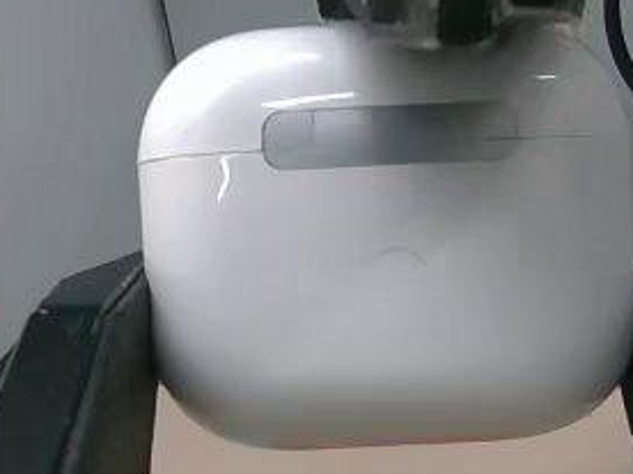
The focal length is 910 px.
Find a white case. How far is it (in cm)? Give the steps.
Location: (393, 257)
Endpoints: (145, 244), (631, 222)
Size in the image = sqrt((631 - 145)^2 + (244 - 222)^2) = 486 px
True size: about 4.7 cm
Distance from the camera = focal length * true size / size in the image = 910 * 4.7 / 486 = 8.8 cm
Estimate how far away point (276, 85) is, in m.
0.087
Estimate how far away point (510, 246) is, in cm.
8.6
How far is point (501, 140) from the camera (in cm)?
8.5
